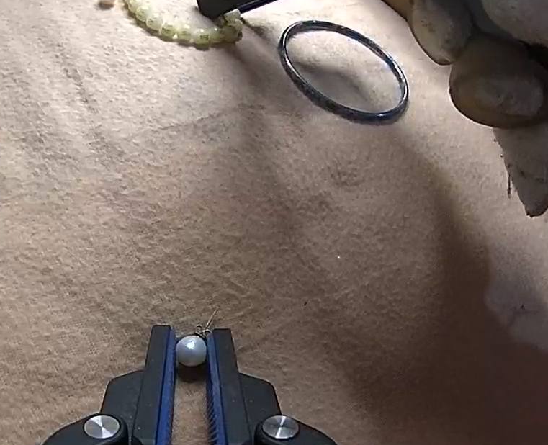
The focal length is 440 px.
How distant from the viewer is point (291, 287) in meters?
0.14

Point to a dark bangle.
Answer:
[344, 73]

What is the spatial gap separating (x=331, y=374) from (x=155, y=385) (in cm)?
6.1

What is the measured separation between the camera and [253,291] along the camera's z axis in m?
0.14

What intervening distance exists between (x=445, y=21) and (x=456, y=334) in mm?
110

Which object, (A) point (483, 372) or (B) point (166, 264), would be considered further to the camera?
(A) point (483, 372)

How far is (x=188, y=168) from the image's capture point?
0.488 feet

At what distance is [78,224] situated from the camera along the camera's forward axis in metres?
0.12

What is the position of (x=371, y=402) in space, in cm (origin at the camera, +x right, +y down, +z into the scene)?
(3.3, 5.6, 13.1)

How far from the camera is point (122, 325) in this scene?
0.379ft

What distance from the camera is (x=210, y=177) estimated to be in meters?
0.15

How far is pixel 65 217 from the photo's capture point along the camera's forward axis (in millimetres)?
124

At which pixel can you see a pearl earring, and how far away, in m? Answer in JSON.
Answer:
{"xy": [190, 351], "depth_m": 0.114}

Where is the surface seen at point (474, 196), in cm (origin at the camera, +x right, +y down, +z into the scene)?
(9.7, -1.2, 19.8)

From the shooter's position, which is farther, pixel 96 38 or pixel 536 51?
pixel 96 38

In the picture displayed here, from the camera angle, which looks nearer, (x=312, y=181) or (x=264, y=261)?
(x=264, y=261)

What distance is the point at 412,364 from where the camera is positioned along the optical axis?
0.469ft

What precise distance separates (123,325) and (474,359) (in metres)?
0.13

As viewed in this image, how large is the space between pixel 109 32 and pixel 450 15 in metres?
0.14
